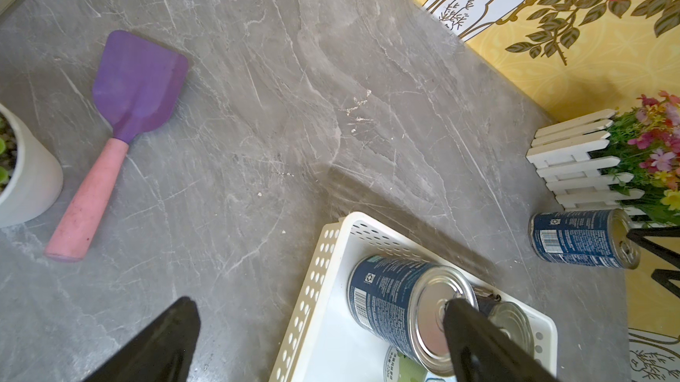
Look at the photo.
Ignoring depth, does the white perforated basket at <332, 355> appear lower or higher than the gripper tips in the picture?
Lower.

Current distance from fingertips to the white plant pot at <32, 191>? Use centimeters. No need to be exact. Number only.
22

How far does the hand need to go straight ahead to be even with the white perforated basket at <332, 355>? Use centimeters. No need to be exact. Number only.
11

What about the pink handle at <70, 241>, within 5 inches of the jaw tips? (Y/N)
N.

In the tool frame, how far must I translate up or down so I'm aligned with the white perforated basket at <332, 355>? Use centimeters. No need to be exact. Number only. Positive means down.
23

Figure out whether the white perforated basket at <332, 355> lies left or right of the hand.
right

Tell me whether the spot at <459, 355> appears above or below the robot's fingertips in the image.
Below.

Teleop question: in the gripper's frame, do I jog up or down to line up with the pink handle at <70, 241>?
down

